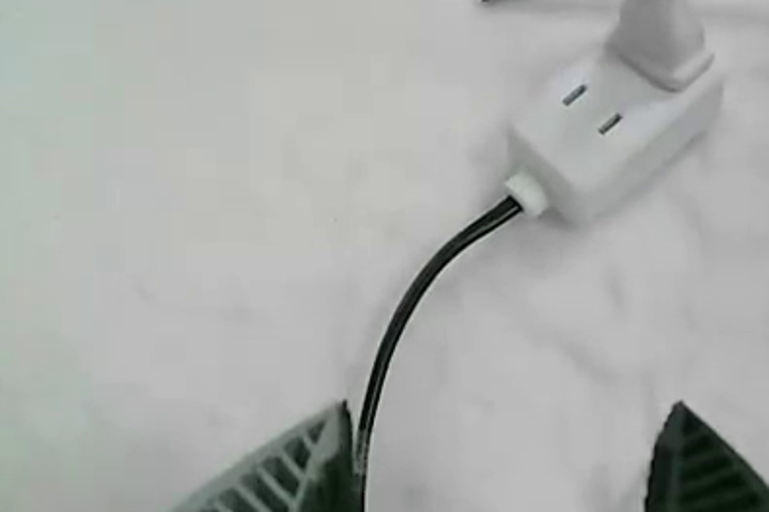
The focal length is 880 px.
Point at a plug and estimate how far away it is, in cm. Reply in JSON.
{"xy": [610, 121], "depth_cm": 20.5}
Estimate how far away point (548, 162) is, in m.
0.208
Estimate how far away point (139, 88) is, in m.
0.261
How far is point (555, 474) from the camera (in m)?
0.190
